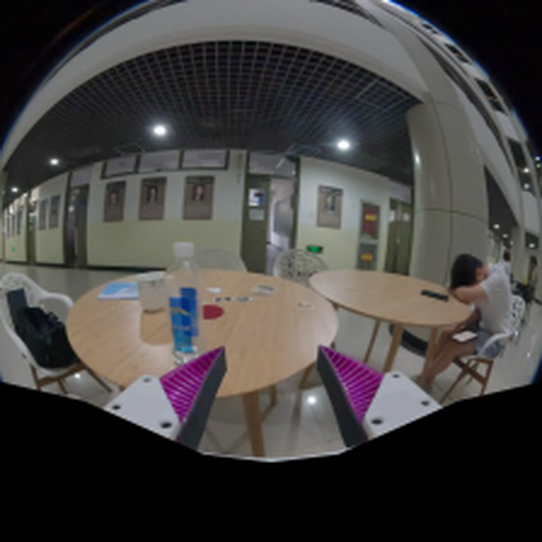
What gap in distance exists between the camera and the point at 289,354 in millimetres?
381

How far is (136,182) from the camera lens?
118.61 inches

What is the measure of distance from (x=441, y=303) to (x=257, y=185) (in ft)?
12.357

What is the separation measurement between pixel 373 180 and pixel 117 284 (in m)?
5.215

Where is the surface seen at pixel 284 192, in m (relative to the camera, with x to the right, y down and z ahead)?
(0.260, -1.556, 4.044)

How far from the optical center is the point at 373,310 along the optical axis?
625 mm

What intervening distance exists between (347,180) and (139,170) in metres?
4.255

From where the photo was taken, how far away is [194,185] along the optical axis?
3.374m

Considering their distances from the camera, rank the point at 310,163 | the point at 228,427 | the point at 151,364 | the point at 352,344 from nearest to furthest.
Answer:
the point at 151,364
the point at 228,427
the point at 352,344
the point at 310,163

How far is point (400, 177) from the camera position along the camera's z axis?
4.103 m

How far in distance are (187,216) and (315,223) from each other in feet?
8.231

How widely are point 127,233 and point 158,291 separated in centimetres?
359.9

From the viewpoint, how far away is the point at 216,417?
869 millimetres

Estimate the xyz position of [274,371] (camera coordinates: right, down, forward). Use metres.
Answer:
(0.006, 0.169, 0.326)

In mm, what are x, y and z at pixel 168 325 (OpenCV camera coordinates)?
(-241, 129, 442)

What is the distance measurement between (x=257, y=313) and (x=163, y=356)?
0.969 feet

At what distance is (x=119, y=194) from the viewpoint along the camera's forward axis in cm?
294.4

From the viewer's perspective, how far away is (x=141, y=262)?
10.910 feet

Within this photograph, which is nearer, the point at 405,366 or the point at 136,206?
the point at 405,366

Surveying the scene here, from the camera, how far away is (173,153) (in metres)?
3.105

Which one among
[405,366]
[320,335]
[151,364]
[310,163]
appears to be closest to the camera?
[151,364]

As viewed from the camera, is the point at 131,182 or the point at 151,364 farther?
the point at 131,182

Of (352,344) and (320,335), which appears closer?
(320,335)
